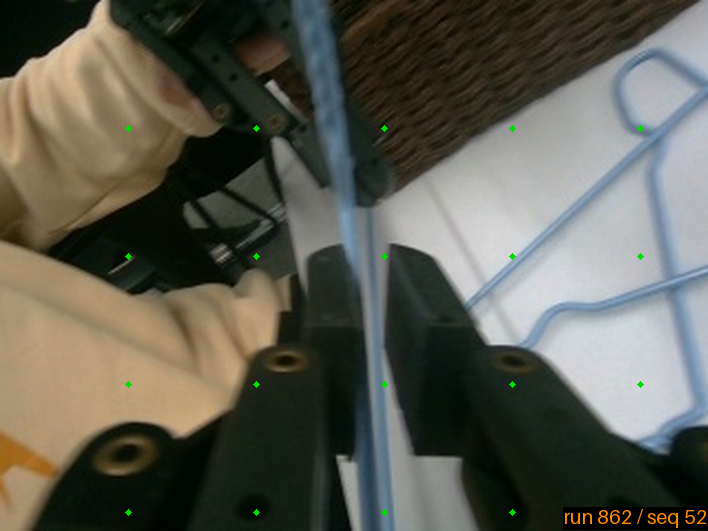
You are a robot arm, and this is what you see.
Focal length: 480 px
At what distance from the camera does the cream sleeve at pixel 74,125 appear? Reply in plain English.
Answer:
The estimated depth of the cream sleeve at pixel 74,125 from the camera is 33cm.
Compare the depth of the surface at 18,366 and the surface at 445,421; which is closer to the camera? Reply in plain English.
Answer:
The surface at 18,366 and the surface at 445,421 differ in depth, and the closer of them is the surface at 445,421.
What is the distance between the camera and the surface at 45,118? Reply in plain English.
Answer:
The surface at 45,118 lies at roughly 33cm from the camera.
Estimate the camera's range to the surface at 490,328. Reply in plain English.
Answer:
The distance from the camera to the surface at 490,328 comes out to 27cm.
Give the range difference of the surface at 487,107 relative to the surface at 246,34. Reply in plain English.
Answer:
Along the optical axis, the surface at 487,107 is offset behind the surface at 246,34 by 11cm.
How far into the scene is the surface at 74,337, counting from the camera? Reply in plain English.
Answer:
The camera is separated from the surface at 74,337 by 34cm.
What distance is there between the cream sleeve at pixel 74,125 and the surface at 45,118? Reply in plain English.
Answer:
The cream sleeve at pixel 74,125 and the surface at 45,118 are 2cm apart.
